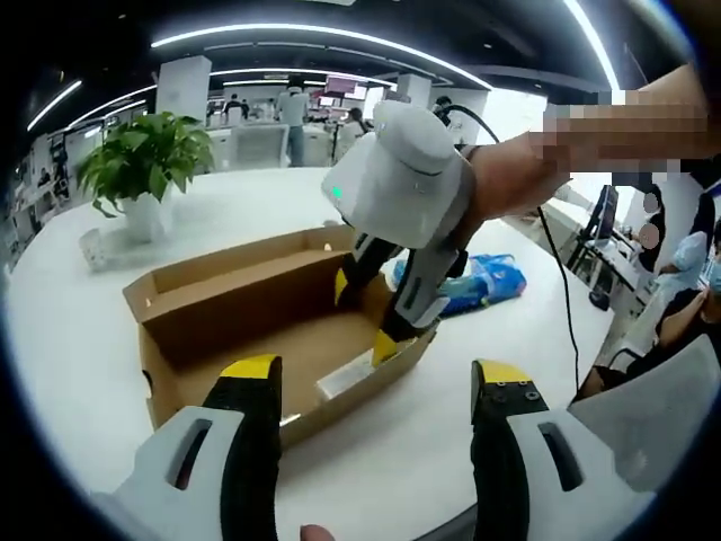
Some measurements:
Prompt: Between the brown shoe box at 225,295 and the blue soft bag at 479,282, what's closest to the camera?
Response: The brown shoe box.

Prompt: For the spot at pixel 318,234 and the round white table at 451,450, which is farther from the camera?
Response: The spot at pixel 318,234.

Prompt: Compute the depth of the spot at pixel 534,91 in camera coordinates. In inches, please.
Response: 131.7 in.

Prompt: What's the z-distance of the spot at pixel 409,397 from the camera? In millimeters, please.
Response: 250 mm.

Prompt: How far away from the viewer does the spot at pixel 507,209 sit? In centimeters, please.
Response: 13.8 cm.

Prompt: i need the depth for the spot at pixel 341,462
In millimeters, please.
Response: 173 mm.

